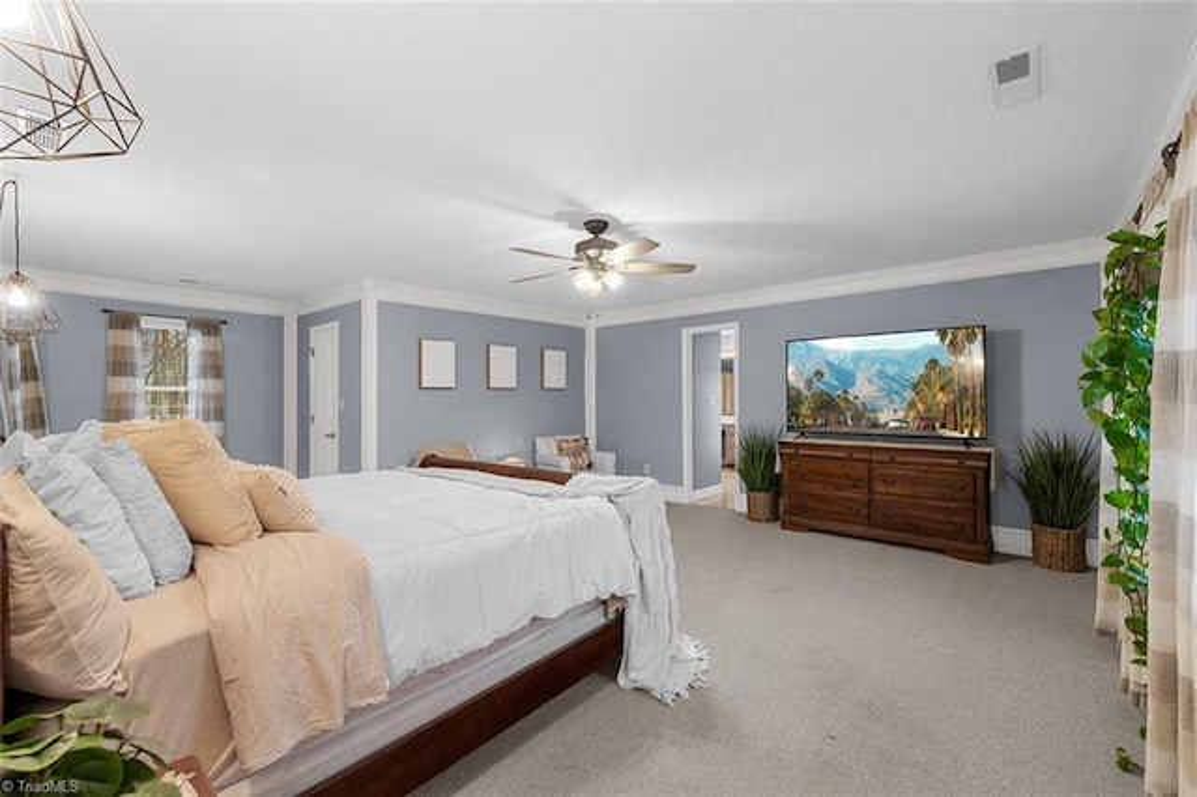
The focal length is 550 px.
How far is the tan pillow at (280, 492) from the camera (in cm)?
185.7
